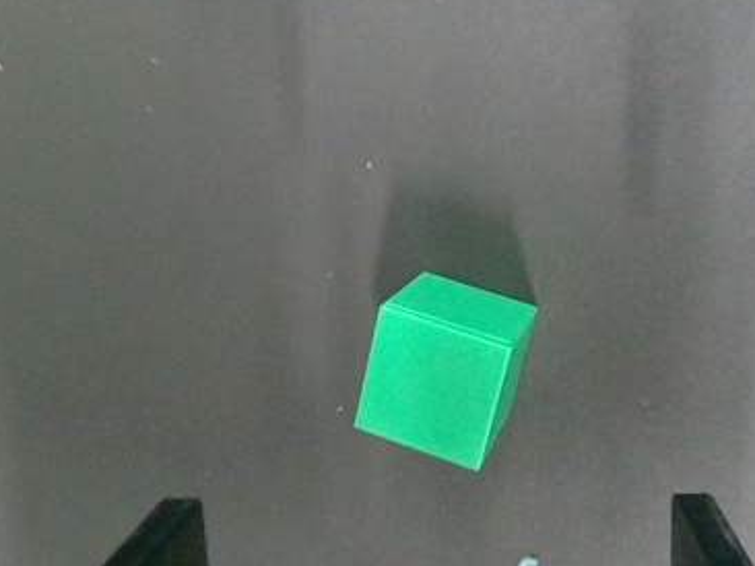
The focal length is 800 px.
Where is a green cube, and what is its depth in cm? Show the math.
Location: (450, 341)
Edges: (418, 448), (467, 286)
Span in pixels = √((467 − 418)² + (448 − 286)²) = 169 px
Physical span ≈ 4.4 cm
Distance = focal length × physical span ÷ span in pixels = 800 × 4.4 ÷ 169 = 20.8 cm
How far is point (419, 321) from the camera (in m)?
0.194
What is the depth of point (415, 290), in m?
0.210
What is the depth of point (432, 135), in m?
0.217
